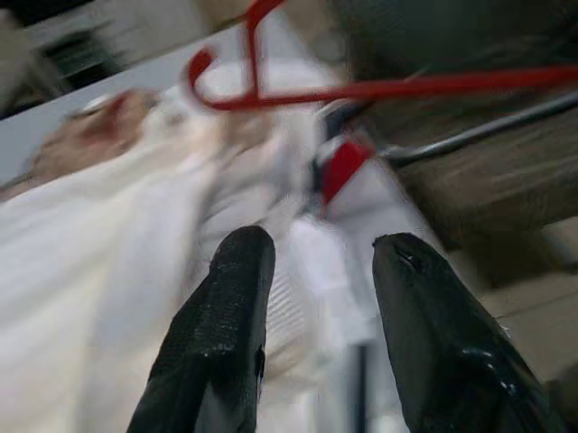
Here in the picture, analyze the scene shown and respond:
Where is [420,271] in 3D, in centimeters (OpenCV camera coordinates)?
(2.6, 1.1, 7.6)

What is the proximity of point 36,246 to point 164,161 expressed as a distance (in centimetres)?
7.9

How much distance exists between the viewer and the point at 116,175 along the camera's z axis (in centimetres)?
20.7

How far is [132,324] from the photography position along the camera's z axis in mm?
136

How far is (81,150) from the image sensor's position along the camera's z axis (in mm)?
250

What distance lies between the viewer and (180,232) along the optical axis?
0.150m

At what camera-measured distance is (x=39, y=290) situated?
16.4 centimetres

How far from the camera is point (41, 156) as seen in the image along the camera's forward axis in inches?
10.38

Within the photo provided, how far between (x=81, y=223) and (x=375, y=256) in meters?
0.160

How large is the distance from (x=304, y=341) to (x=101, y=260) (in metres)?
0.099

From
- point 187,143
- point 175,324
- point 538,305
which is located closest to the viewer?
point 175,324

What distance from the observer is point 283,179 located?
7.89 inches

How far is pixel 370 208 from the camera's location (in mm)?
218

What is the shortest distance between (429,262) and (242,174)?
13.1 centimetres

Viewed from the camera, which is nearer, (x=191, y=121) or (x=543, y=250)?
(x=191, y=121)

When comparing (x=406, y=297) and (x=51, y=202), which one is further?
(x=51, y=202)

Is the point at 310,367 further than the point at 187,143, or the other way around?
the point at 187,143

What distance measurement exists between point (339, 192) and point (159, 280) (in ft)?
0.406

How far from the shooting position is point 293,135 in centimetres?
20.5

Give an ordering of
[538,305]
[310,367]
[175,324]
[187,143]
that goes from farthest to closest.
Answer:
[538,305], [187,143], [310,367], [175,324]

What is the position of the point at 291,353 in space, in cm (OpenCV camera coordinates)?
(-0.1, 5.1, 14.2)

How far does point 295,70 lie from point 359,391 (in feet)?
0.880

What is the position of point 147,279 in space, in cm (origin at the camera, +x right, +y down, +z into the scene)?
(-5.7, 2.3, 14.3)
